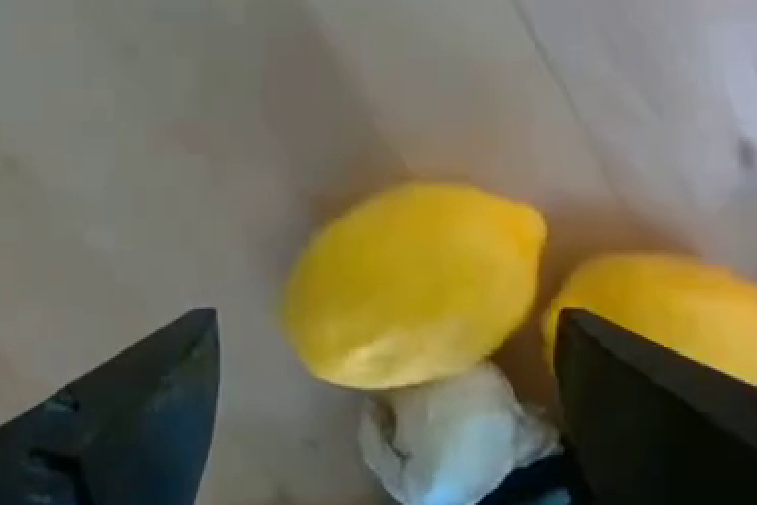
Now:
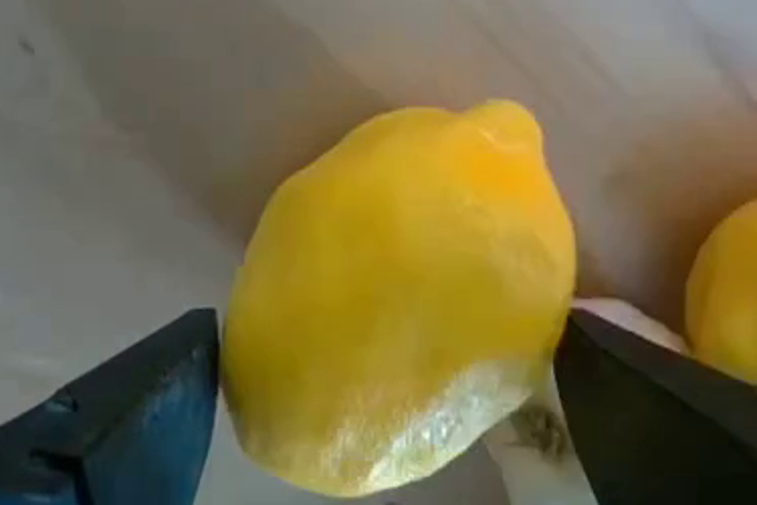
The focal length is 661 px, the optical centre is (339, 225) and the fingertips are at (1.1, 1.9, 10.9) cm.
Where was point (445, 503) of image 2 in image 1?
[343, 457]
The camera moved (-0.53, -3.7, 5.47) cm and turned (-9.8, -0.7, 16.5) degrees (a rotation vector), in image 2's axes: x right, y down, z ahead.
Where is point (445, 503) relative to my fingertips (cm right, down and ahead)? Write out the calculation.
Same point in image 1: (343, 457)
Lens distortion: small
With the camera's turn undone = (343, 457) rotated by (9.8, 0.7, -16.5) degrees = (398, 326)
Parallax in y = 326 − 503 = -177 px
Pixels from centre = 326 − 225 = 101 px
Depth = (focal length × move down − pixels from centre × move ahead) / parallax = (661 × (-3.7) − 101 × 5.47) / (-177) = (-2445.7 − 552.47) / (-177) = -2998.17 / (-177) = 16.9 cm
Right of the camera = (x − centre x) × depth / focal length = (445 − 339) × 16.9 / 661 = 2.7 cm
Down from the camera = (y − centre y) × depth / focal length = (503 − 225) × 16.9 / 661 = 7.1 cm
Offset = (right, down, depth) − fingertips = (2.7, 7.1, 16.9) − (1.1, 1.9, 10.9) = (1.6, 5.2, 6.0) cm
Would closing now pinch that exact spot? no
